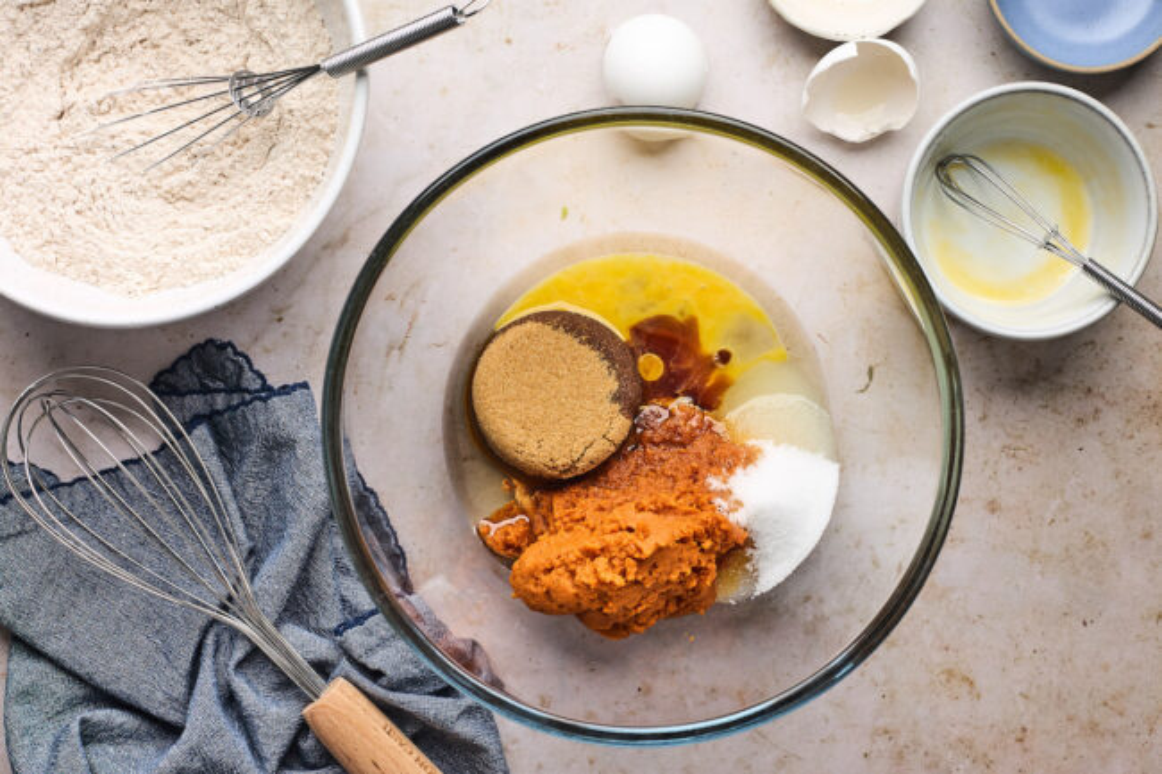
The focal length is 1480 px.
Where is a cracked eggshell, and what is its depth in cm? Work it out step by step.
Pixel: (862, 90)
Edges: (803, 109), (917, 72)
Size in the image = sqrt((917 - 803)**2 + (109 - 72)**2) = 120 px
True size ~ 4.8 cm
Distance = focal length * true size / size in the image = 1480 * 4.8 / 120 = 59.2 cm
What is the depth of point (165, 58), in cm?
57.6
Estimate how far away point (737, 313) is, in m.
0.579
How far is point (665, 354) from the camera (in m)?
0.579
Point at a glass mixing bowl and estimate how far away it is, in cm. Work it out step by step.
Pixel: (667, 215)
Edges: (324, 403), (962, 435)
Size in the image = sqrt((962 - 324)**2 + (435 - 403)**2) = 639 px
True size ~ 24.2 cm
Distance = focal length * true size / size in the image = 1480 * 24.2 / 639 = 56.1 cm
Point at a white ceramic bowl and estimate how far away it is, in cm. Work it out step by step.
Pixel: (1102, 185)
Edges: (1012, 84), (1078, 329)
Size in the image = sqrt((1078 - 1012)**2 + (329 - 84)**2) = 254 px
True size ~ 10.1 cm
Distance = focal length * true size / size in the image = 1480 * 10.1 / 254 = 58.9 cm
